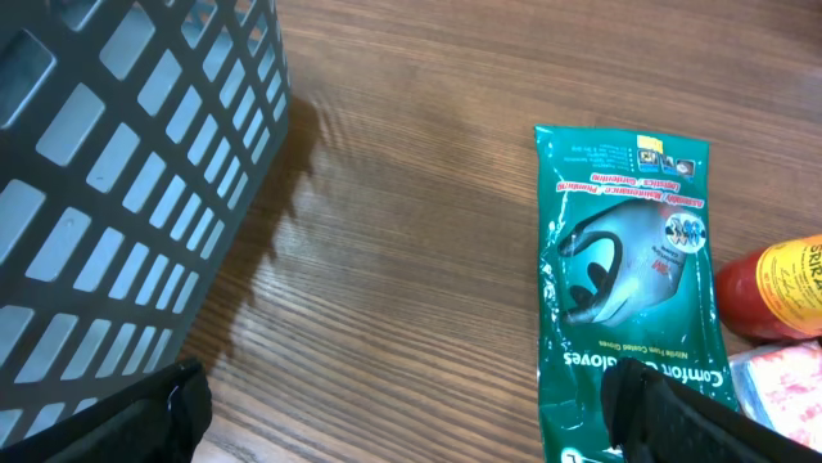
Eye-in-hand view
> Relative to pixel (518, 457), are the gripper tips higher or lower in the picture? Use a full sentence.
The gripper tips are higher in the picture.
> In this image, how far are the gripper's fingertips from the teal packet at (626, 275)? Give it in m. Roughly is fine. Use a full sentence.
The straight-line distance between the gripper tips and the teal packet at (626, 275) is 0.25 meters.
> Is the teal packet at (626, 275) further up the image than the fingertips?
Yes.
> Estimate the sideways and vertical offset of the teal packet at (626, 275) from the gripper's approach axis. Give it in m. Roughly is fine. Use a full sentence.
Aligning the claw with the teal packet at (626, 275) in the gripper frame takes 0.15 meters to the right and 0.09 meters down.
